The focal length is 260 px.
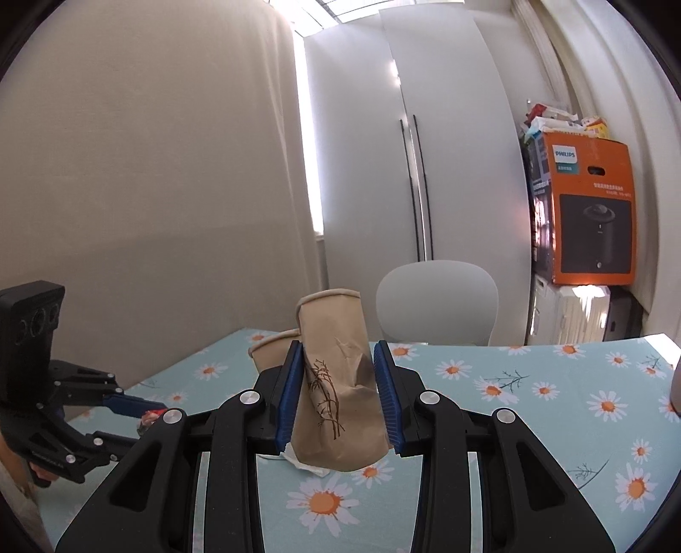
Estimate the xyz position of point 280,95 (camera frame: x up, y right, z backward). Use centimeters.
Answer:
(80.0, -22.9, -88.5)

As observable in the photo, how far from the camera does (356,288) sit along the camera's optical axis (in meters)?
1.303

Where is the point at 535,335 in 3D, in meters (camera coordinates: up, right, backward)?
(-0.223, 0.871, -0.874)

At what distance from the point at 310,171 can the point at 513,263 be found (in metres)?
1.069

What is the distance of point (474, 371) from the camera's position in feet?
1.069

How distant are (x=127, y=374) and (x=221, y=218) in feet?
1.354

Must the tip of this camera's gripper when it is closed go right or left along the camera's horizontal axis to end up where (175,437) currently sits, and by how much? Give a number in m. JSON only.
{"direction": "left", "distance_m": 0.048}

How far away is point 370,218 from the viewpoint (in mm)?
1184

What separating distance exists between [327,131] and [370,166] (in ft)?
0.981

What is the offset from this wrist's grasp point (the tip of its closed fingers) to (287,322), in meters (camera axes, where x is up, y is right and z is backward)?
(-0.082, -0.147, -0.668)

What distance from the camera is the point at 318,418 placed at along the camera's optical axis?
105 mm

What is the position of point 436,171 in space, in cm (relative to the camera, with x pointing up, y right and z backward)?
(48.4, 43.9, -99.0)

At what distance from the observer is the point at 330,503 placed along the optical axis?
0.542 feet

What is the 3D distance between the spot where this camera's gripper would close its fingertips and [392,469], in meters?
0.161

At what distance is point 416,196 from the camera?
106.2 cm

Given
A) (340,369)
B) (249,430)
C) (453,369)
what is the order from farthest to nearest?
(453,369) > (340,369) > (249,430)

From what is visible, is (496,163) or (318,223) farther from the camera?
(318,223)

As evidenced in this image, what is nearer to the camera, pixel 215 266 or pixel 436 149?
pixel 215 266

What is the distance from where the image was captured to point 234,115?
0.609 metres

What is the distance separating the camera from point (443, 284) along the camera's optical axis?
0.763m

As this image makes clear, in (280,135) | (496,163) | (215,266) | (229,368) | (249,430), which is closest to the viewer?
(249,430)

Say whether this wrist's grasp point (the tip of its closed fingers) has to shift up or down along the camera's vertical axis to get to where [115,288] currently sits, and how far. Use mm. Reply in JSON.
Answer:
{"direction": "up", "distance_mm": 29}

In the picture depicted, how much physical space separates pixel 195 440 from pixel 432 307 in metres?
0.787

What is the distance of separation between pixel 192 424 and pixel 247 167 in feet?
2.387

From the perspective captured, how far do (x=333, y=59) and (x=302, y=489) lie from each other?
1637 millimetres

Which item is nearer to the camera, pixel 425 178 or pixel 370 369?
pixel 370 369

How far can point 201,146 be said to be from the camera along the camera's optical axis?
51.4 centimetres
